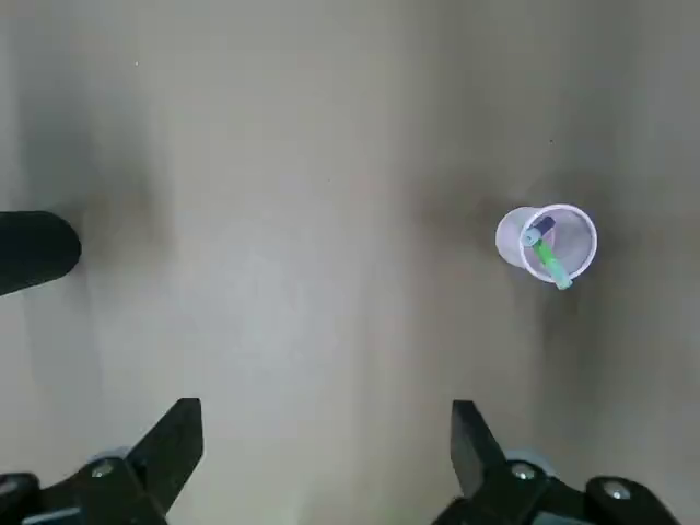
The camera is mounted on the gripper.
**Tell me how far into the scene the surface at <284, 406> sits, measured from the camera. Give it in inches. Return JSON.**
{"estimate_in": 24.3}

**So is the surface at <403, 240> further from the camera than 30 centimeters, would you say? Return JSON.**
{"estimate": true}

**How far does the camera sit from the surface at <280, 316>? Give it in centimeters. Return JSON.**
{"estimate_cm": 59.7}

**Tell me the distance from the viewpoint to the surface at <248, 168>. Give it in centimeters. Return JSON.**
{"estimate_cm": 56.6}

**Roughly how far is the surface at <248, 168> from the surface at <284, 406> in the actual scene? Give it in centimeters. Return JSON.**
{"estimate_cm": 34.0}

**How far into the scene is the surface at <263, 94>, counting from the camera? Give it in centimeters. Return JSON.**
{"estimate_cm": 55.0}

